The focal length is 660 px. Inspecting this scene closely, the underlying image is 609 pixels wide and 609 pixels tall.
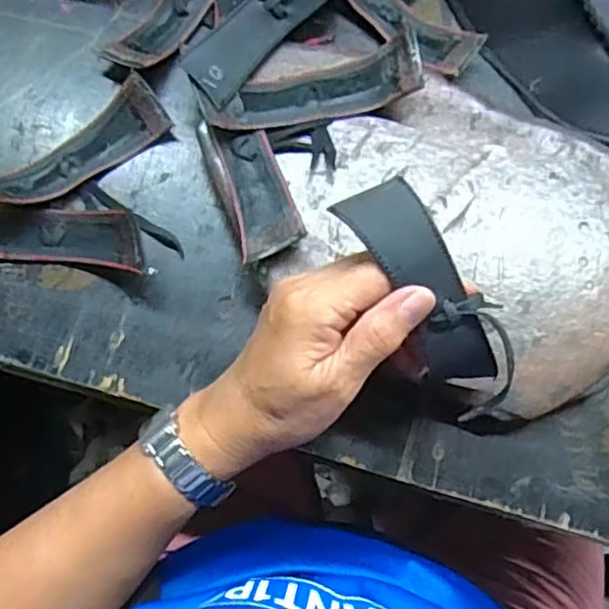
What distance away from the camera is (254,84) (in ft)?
1.28

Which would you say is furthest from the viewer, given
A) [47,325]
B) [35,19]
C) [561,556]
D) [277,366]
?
[561,556]

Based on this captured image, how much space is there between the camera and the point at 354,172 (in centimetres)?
38.9

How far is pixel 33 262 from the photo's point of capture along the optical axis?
380mm

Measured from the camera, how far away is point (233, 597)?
0.28 meters

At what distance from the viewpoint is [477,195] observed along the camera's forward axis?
39.1 cm

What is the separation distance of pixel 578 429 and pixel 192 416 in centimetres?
21.7

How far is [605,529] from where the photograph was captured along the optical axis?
1.212 ft

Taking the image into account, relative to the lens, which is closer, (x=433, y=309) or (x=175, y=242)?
(x=433, y=309)

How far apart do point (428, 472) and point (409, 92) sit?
0.696ft

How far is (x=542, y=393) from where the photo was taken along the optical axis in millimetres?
367

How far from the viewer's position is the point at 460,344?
0.32 meters

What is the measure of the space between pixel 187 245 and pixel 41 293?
9.0cm

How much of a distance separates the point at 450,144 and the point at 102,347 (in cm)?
23.2

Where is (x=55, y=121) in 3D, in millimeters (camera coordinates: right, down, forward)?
(-152, -111, 399)

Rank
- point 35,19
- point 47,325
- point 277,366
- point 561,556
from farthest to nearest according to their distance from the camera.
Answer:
1. point 561,556
2. point 35,19
3. point 47,325
4. point 277,366

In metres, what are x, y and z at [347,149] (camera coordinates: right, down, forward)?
(0.024, -0.089, 0.391)

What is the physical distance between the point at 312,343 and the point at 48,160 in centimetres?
20.6

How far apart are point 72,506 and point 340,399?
152mm

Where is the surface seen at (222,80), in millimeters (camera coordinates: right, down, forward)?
(-47, -125, 377)

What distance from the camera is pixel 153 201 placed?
394mm

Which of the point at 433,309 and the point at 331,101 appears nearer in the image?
the point at 433,309

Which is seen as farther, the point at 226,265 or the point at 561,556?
the point at 561,556
